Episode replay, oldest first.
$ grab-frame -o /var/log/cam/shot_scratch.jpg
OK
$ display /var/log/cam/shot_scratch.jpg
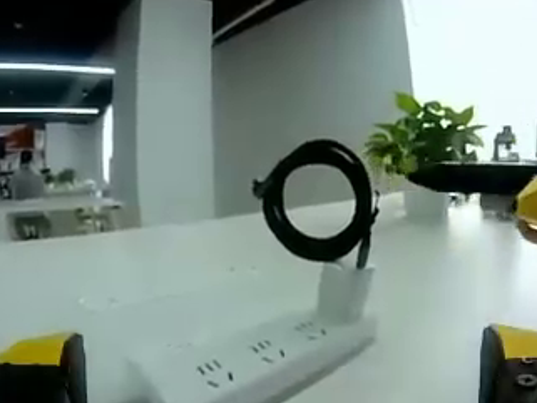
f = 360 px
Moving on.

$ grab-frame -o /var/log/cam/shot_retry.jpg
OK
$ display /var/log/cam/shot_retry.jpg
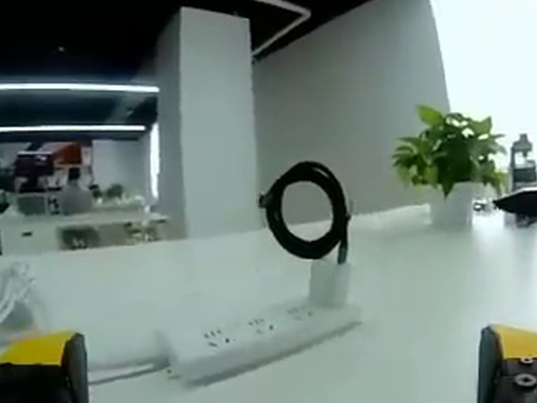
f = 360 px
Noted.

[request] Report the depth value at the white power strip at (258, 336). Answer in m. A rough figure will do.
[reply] 0.3
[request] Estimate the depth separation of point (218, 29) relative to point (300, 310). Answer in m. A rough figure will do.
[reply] 2.6
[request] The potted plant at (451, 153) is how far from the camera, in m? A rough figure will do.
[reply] 0.9
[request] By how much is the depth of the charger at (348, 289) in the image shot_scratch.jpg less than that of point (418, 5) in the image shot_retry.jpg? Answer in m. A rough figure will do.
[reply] 2.1
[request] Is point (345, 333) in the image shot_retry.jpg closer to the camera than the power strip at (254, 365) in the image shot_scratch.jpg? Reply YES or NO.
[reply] NO
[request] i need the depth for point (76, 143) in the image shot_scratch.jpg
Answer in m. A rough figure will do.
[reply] 4.7
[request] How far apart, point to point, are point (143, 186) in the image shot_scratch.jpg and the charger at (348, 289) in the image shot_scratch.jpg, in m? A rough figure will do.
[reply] 2.5
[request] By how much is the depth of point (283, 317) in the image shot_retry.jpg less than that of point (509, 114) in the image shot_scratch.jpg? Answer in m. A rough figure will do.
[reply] 1.5
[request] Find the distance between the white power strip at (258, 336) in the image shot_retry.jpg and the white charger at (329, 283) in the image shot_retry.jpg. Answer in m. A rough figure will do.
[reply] 0.1
